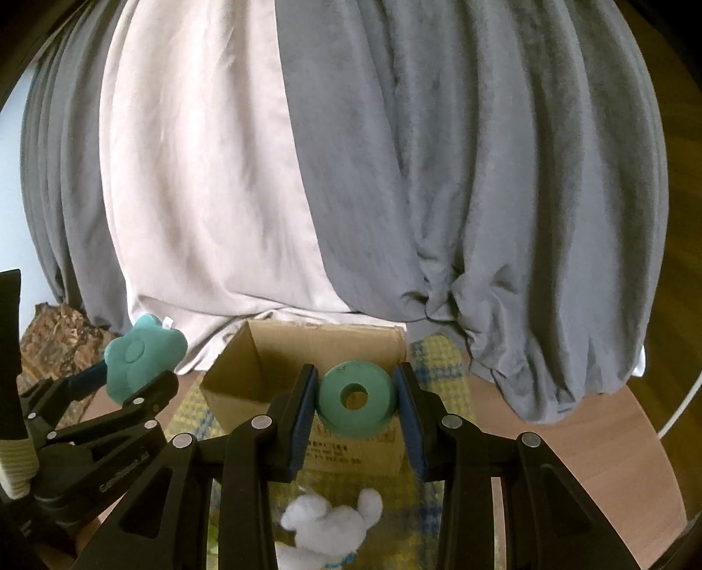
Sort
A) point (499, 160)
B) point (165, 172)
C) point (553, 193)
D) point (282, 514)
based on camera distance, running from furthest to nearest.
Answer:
1. point (165, 172)
2. point (553, 193)
3. point (499, 160)
4. point (282, 514)

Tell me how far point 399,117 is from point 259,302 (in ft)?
1.41

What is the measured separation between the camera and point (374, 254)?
431 millimetres

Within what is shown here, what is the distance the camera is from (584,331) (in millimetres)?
334

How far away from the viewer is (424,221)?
1.363ft

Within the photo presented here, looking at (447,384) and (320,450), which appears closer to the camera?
(320,450)

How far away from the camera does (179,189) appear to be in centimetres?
37.6

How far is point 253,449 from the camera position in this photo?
0.204ft

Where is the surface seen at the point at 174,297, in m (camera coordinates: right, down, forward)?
(-0.325, -0.007, 0.411)

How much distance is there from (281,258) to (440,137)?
0.35 m

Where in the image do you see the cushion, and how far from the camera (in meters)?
(143, 355), 0.147 meters

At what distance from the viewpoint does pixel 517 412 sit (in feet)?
1.24

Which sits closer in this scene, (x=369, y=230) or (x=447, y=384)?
(x=369, y=230)

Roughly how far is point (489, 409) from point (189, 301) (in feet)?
1.87

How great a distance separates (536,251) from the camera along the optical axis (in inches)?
16.10

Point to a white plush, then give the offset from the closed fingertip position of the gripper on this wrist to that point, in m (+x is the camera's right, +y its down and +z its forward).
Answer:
(334,522), offset (-0.023, 0.193, 0.082)

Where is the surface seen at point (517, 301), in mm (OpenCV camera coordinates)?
(314, 1, 459)

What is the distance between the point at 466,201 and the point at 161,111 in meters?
0.57

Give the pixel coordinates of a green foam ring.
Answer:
(356, 399)

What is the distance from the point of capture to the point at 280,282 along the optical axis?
1.589 ft
